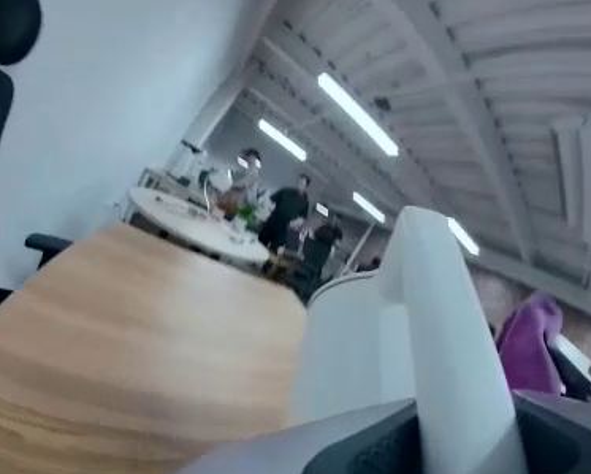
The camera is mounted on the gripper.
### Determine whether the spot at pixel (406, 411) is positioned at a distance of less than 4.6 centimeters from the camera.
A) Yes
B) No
B

